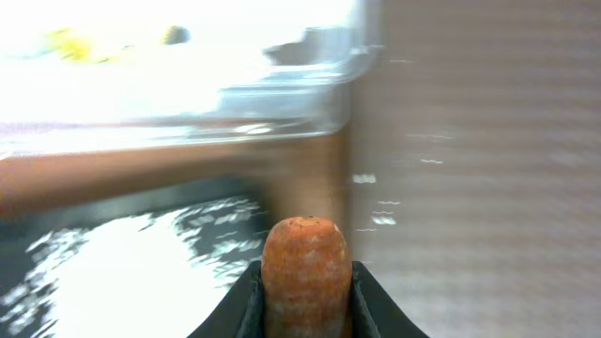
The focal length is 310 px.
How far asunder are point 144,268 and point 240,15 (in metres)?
0.19

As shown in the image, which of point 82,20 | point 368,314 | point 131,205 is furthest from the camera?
point 82,20

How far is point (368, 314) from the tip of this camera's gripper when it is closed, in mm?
36

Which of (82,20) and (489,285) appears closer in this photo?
(489,285)

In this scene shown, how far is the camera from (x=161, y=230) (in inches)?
8.33

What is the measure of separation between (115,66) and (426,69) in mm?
239

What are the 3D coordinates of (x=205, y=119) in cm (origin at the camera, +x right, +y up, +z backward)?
(-7.2, 3.7, -22.6)

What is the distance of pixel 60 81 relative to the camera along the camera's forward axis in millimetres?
227

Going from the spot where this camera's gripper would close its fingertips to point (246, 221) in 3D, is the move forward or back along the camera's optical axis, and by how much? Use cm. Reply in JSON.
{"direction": "forward", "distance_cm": 12.1}

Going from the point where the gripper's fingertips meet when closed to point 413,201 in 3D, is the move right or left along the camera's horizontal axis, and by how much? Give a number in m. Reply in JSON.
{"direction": "right", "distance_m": 0.082}

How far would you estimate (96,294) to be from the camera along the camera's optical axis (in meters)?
0.20

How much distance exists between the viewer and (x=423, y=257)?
216mm

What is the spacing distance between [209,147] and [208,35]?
81mm

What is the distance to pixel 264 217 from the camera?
21.7cm

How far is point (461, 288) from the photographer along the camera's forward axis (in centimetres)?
21.4

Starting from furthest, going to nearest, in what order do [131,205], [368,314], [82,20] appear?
[82,20] > [131,205] > [368,314]

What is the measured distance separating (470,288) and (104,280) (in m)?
0.25

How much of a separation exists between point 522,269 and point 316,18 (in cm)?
24.1

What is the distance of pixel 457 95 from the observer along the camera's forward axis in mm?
238

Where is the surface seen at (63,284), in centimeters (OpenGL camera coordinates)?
(-16.1, -7.7, -20.3)

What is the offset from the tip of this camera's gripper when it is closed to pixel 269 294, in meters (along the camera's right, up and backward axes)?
(-0.007, 0.002, 0.018)

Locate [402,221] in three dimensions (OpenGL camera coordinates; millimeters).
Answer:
(72, -37, -220)

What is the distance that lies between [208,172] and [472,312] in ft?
0.69

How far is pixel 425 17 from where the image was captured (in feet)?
0.81

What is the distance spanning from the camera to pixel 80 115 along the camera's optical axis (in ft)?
0.73

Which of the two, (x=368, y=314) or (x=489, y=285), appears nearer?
(x=368, y=314)

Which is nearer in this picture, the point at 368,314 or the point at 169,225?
the point at 368,314
